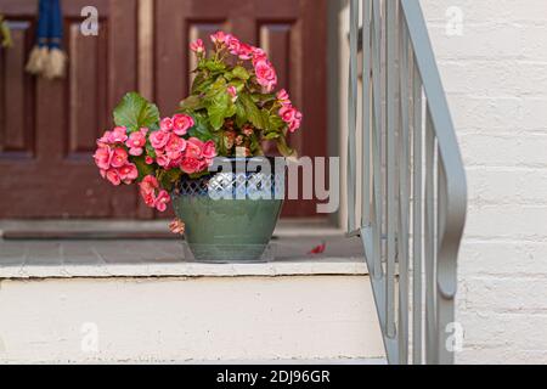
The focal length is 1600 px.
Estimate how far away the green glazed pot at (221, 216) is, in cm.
352.2
